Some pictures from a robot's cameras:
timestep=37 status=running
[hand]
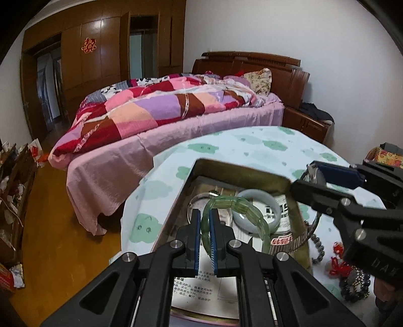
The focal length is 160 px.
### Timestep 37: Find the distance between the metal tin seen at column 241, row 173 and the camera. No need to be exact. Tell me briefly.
Maybe 228 mm.

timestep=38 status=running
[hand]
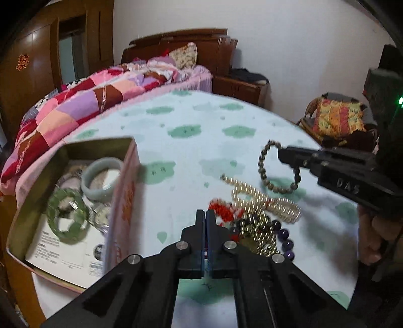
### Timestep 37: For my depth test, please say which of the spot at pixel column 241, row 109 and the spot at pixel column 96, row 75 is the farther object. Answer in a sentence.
The spot at pixel column 96, row 75, it's more distant.

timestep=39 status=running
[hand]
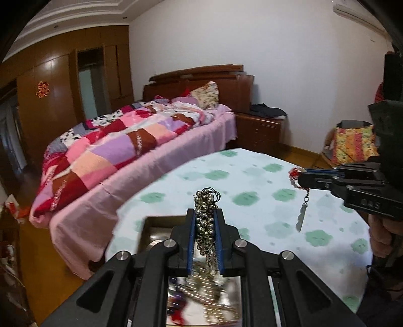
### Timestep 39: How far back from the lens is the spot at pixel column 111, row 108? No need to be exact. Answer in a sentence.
It's roughly 2620 mm from the lens.

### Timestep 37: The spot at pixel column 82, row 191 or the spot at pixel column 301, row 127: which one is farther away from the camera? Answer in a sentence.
The more distant is the spot at pixel column 301, row 127.

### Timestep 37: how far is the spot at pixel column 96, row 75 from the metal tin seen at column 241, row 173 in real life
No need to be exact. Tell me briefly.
Around 3194 mm.

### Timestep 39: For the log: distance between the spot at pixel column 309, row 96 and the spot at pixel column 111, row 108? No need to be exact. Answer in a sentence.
I'd say 3427 mm.

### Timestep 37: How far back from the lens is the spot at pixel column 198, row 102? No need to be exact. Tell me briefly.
Somewhere near 929 mm.

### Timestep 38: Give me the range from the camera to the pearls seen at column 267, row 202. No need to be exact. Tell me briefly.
Close to 175 mm.

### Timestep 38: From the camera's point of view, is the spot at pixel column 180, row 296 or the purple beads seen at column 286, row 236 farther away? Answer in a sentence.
The purple beads seen at column 286, row 236 are the more distant one.

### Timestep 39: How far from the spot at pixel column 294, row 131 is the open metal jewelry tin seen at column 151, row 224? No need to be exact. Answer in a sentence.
It comes to 1948 mm.

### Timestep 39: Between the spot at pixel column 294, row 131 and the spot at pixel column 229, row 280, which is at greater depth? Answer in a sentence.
That would be the spot at pixel column 294, row 131.

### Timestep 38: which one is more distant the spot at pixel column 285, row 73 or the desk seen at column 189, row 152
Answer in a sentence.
It's the spot at pixel column 285, row 73.

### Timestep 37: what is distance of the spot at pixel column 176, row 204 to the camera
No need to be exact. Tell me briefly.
160 mm from the camera.

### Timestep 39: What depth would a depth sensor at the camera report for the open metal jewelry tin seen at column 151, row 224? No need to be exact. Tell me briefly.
Depth: 285 mm.

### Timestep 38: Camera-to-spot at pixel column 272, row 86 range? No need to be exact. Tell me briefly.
1481 mm.

